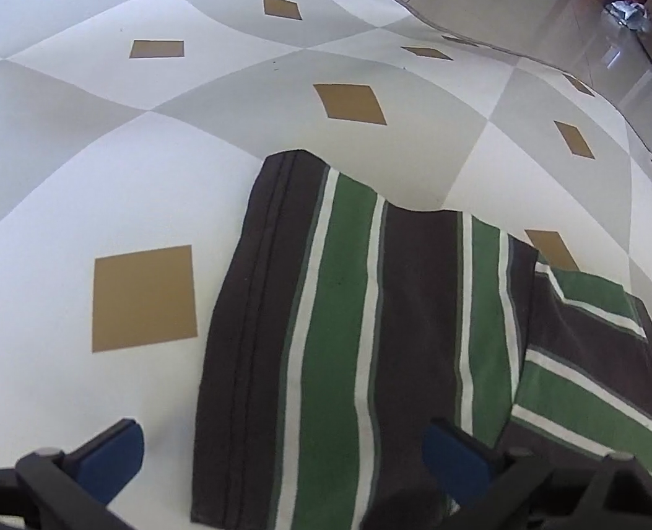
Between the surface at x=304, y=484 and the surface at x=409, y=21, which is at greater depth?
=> the surface at x=409, y=21
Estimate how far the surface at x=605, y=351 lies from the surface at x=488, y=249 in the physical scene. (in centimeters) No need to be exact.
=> roughly 9 cm
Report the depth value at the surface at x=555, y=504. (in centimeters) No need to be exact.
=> roughly 8 cm
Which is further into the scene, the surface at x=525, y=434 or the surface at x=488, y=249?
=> the surface at x=488, y=249
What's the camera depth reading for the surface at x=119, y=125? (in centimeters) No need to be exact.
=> roughly 23 cm
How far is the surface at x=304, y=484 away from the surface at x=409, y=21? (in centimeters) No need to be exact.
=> roughly 61 cm
